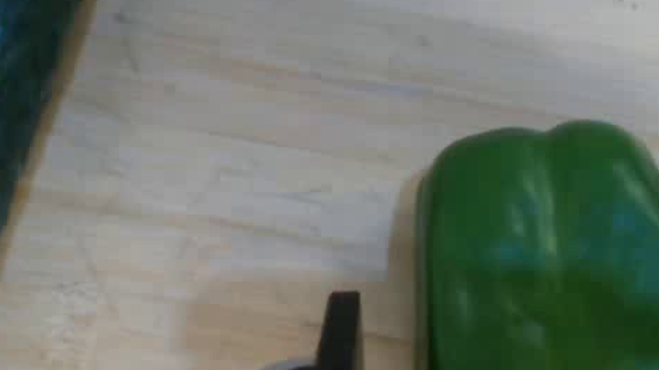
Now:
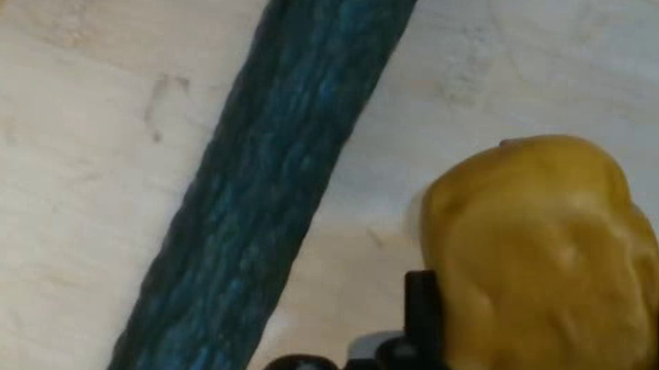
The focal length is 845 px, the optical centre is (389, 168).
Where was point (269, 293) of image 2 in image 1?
out of view
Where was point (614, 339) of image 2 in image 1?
out of view
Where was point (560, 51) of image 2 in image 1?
[164, 294]
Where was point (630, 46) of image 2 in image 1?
[234, 280]
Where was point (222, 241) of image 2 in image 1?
out of view
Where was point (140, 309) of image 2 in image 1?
out of view
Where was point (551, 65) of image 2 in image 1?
[157, 311]
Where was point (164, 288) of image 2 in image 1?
out of view
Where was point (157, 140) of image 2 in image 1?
out of view
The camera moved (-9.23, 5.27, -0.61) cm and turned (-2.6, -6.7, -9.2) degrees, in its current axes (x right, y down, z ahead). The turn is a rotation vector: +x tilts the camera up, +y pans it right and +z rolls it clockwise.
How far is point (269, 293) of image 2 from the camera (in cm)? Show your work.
Same point in image 1: out of view, so can't triangulate
Depth by eye ≈ 23.8 cm
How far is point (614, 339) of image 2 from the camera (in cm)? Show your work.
Same point in image 1: out of view, so can't triangulate
Depth by eye ≈ 15.9 cm
